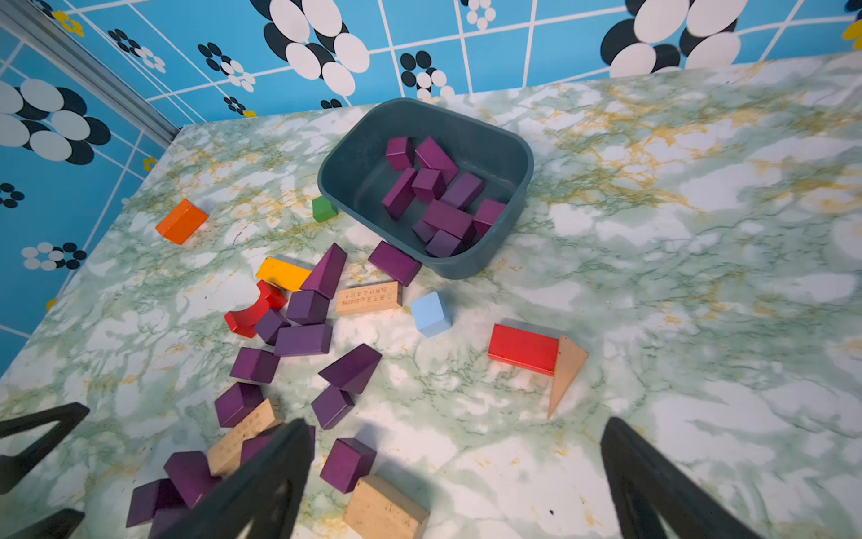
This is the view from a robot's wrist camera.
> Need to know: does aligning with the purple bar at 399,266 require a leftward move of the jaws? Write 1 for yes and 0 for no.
1
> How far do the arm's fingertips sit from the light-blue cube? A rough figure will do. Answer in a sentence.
The separation between the fingertips and the light-blue cube measures 20 cm.
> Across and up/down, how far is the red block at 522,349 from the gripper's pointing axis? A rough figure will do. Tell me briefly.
You'd move 7 cm right and 10 cm down.
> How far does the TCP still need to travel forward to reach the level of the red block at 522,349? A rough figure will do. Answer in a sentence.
For the fingertips to be even with the red block at 522,349, the arm must advance 15 cm.
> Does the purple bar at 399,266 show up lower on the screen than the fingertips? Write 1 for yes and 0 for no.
0.
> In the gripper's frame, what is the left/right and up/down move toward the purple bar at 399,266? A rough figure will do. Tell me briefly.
You'd move 6 cm left and 7 cm down.
